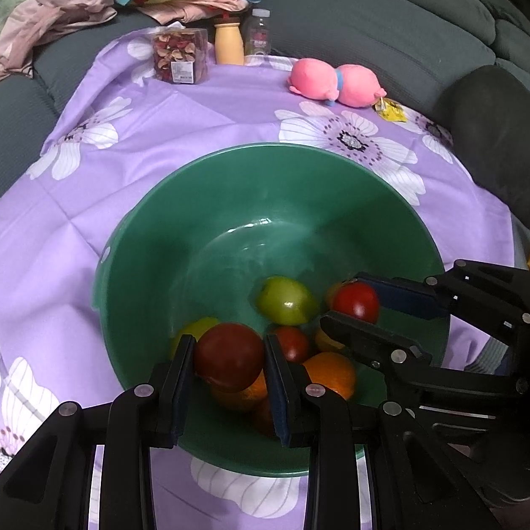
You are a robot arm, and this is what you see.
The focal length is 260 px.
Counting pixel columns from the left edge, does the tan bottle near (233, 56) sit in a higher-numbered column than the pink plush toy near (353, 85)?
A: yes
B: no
B
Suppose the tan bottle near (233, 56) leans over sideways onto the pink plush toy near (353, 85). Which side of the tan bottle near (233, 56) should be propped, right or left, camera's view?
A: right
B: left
A
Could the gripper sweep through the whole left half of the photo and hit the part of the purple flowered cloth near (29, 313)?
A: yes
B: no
A
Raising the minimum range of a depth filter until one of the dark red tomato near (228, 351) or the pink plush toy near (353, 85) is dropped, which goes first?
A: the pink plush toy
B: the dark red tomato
B
